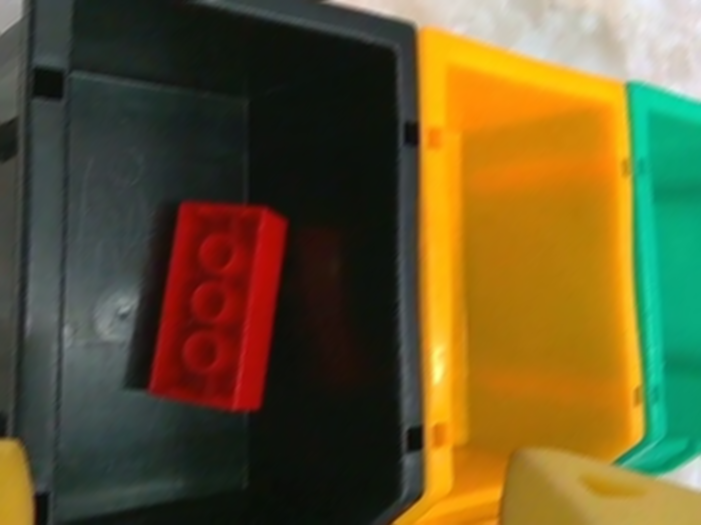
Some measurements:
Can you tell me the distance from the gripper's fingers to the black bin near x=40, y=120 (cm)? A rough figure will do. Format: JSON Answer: {"estimate_cm": 10}
